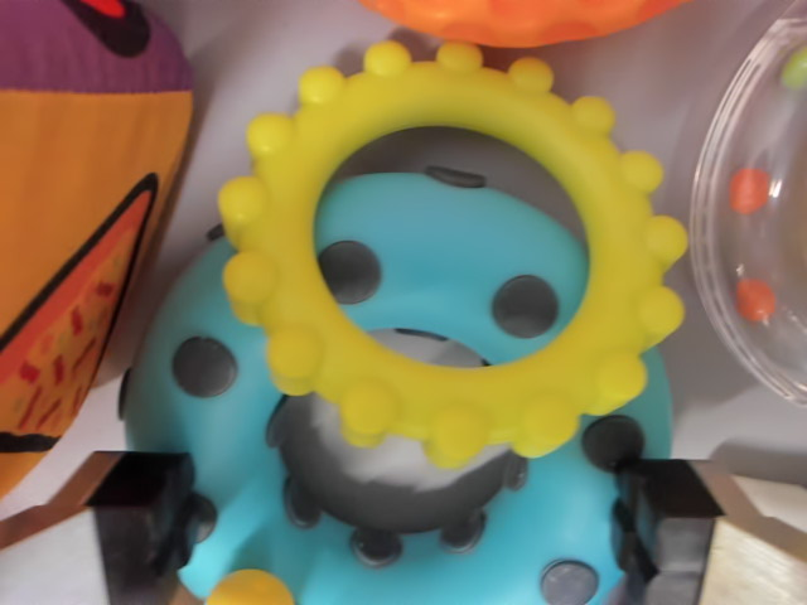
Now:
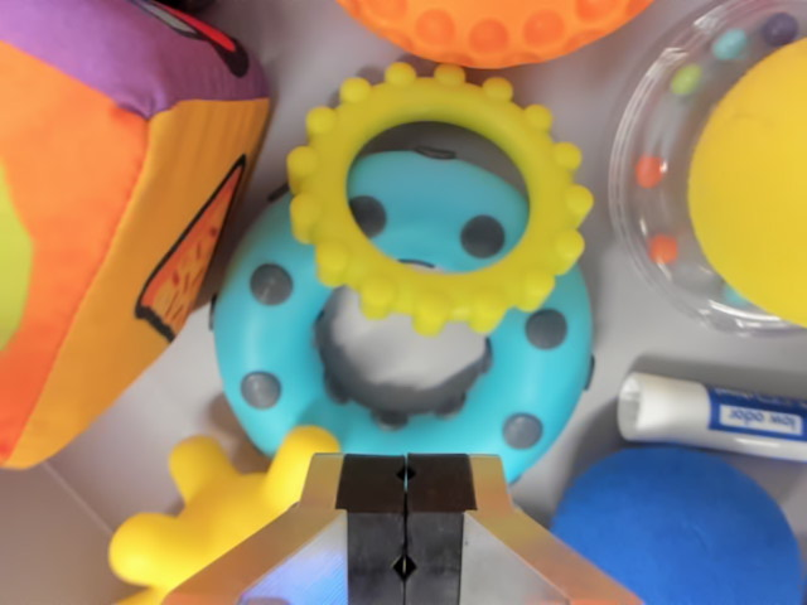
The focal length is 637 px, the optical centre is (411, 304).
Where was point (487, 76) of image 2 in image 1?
[515, 57]
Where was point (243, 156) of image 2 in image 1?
[153, 177]
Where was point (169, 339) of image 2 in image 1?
[45, 447]
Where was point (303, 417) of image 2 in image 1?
[245, 553]
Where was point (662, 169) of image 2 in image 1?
[768, 190]
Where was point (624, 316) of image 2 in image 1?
[699, 395]
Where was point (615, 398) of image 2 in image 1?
hidden
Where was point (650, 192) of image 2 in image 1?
[750, 228]
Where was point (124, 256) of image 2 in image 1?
out of view
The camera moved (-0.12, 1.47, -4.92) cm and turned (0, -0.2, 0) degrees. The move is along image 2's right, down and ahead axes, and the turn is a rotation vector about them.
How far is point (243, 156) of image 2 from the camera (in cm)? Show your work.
Match in image 1: (153, 177)
Lens distortion: small
With the camera's turn undone = (153, 177) rotated by (0, 0.2, 0) degrees = (156, 177)
Shift in x = 156 - 243 = -87 px
Pixels from centre = 156 - 411 = -255 px
Depth = (focal length · move right - pixels from centre · move ahead) / shift = (637 · (-0.12) - (-255) · (-4.92)) / (-87) = (-76.44 - 1254.6) / (-87) = -1331.04 / (-87) = 15.3 cm
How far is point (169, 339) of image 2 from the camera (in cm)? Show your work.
Match in image 1: (45, 447)
Lens distortion: small
With the camera's turn undone = (45, 447) rotated by (0, 0.2, 0) degrees = (48, 447)
Shift in x = 48 - 169 = -121 px
Pixels from centre = 48 - 411 = -363 px
Depth = (focal length · move right - pixels from centre · move ahead) / shift = (637 · (-0.12) - (-363) · (-4.92)) / (-121) = (-76.44 - 1785.96) / (-121) = -1862.4 / (-121) = 15.4 cm
